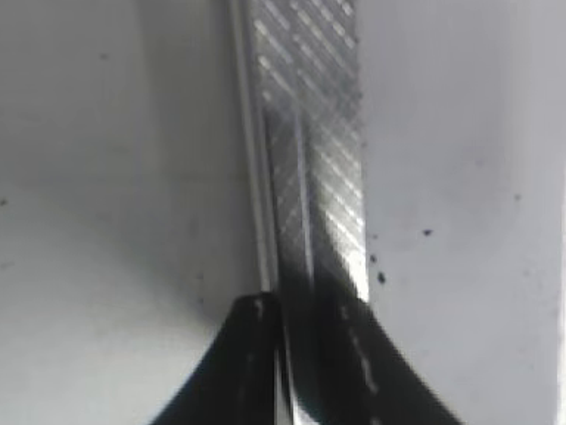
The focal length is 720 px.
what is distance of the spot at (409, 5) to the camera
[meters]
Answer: 0.103 m
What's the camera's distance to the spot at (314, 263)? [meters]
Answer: 0.110 m
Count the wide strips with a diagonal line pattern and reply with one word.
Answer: One
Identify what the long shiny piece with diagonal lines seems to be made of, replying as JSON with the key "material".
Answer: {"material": "metal"}
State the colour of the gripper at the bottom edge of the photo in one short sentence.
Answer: The gripper is black.
